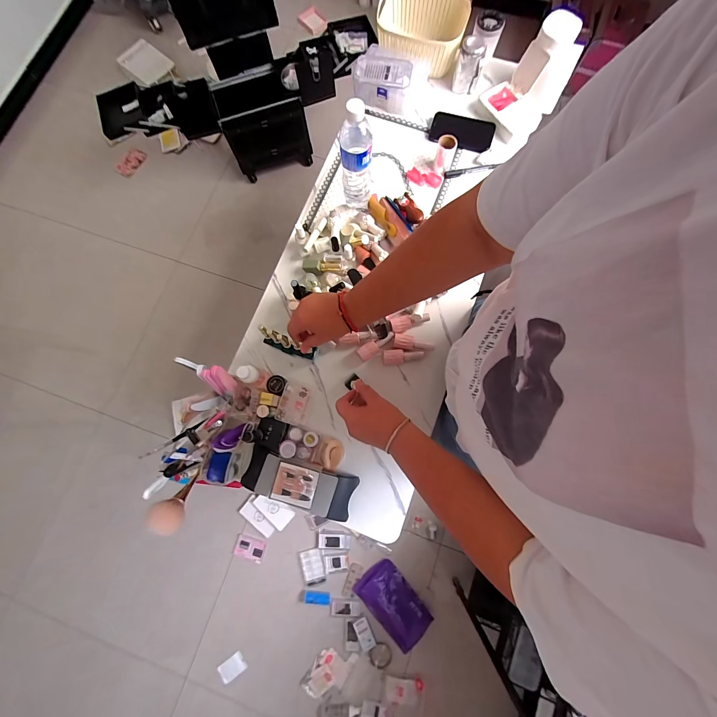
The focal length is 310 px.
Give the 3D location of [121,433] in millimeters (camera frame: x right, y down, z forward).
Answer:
(-1363, 434, 1785)

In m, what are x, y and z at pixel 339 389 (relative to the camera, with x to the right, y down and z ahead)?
(-0.039, 0.065, 0.644)

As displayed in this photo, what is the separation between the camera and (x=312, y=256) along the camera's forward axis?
2.266ft

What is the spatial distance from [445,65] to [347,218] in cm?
46.8

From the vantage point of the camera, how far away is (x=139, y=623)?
1.13 metres

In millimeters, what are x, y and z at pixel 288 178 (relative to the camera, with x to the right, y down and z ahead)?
(-368, -944, 1629)

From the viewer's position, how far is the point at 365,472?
2.028 feet

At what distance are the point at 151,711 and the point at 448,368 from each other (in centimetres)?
186.2

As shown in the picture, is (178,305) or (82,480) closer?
(178,305)

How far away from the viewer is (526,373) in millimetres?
255

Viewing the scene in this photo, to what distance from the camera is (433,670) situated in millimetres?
1171

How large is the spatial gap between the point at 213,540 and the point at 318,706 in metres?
0.70

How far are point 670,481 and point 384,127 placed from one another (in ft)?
2.91

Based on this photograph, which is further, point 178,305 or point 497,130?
point 178,305

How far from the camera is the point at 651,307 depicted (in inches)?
7.12

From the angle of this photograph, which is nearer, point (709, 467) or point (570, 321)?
point (709, 467)

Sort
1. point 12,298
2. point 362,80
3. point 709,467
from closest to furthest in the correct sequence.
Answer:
point 709,467 < point 362,80 < point 12,298

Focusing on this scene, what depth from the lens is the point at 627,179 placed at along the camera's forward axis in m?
0.20

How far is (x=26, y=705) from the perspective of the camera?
1173mm

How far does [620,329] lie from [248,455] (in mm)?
620

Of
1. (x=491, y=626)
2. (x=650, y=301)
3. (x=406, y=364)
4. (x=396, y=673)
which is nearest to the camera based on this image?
(x=650, y=301)

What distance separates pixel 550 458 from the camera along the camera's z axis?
0.23 metres

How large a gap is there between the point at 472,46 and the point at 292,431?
951 mm
